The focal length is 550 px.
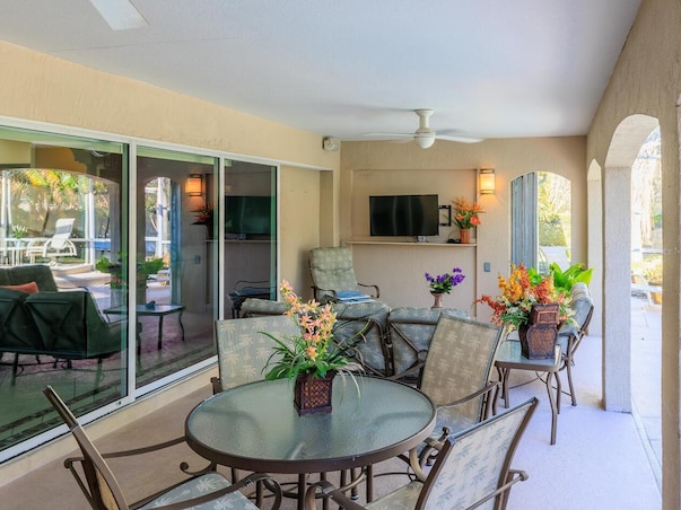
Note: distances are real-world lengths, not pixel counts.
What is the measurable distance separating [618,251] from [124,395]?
4011 mm

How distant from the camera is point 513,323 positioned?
4.01 meters

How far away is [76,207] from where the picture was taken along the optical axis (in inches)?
152

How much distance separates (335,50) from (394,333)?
1909 millimetres

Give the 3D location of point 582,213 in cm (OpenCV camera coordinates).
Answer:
(316, -54, 720)

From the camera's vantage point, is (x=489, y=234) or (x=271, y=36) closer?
(x=271, y=36)

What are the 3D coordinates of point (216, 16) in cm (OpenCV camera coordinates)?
(-66, -127, 290)

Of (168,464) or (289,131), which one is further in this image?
(289,131)

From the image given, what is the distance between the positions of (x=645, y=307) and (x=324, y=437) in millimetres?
7880

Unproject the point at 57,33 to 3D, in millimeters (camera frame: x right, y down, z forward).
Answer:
(-1618, -1267, 3104)

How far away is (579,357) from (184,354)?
421cm

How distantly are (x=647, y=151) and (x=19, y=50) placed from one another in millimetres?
7646

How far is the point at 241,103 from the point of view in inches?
202

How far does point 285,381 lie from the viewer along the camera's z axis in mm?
2760

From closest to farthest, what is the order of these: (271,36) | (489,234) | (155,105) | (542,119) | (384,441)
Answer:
(384,441)
(271,36)
(155,105)
(542,119)
(489,234)

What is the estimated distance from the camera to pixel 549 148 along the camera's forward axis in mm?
7255

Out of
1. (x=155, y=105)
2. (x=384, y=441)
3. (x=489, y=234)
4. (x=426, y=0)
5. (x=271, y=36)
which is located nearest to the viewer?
(x=384, y=441)

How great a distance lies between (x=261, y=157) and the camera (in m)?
5.98

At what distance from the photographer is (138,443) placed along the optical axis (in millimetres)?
3745

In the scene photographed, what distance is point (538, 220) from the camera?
8.25m

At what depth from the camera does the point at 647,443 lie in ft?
12.3

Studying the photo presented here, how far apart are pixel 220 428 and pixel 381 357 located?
6.16ft
